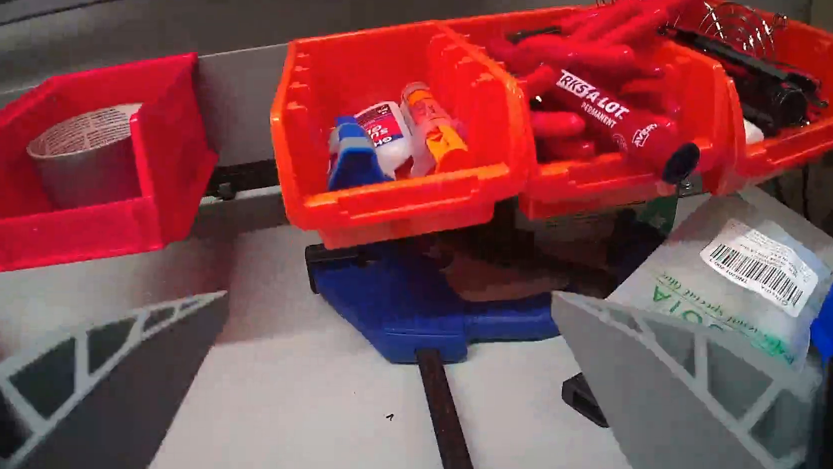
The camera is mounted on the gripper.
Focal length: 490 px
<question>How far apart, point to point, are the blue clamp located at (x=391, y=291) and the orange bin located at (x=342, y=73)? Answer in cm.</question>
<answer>14.9 cm</answer>
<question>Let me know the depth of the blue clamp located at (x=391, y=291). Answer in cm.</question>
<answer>29.2 cm</answer>
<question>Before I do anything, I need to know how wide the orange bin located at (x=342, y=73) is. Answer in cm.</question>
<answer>10.5 cm</answer>
